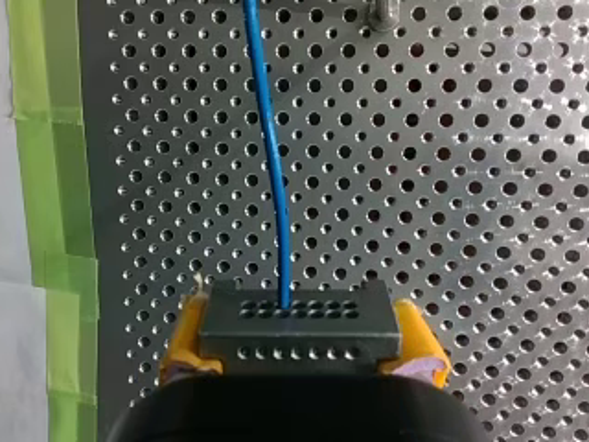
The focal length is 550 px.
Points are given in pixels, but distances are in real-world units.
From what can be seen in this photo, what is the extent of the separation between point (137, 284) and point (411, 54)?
23.8cm

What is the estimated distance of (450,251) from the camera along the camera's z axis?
35.2cm

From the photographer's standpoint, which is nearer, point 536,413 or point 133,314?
point 536,413

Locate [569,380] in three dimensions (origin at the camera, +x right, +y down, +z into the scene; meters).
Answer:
(0.177, 0.103, 0.357)

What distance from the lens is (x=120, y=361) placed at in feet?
1.331

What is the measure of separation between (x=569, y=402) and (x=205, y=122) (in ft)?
0.979

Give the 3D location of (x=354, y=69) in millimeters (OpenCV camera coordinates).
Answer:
(36, -92, 340)

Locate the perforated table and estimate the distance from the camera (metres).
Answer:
(496, 185), 0.340 metres

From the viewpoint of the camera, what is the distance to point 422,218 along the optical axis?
35.1cm

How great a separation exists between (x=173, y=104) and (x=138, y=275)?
122mm

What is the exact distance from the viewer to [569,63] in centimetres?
32.1

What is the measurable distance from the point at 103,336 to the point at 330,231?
185mm

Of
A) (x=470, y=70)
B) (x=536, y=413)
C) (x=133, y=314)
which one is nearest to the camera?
(x=470, y=70)

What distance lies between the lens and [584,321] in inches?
13.70

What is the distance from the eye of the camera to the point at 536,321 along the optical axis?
1.156ft

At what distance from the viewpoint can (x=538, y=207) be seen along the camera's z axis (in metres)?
0.339

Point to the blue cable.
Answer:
(271, 166)

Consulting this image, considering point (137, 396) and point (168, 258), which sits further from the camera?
point (137, 396)

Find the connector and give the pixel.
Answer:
(300,325)

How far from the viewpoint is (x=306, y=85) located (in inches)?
13.62
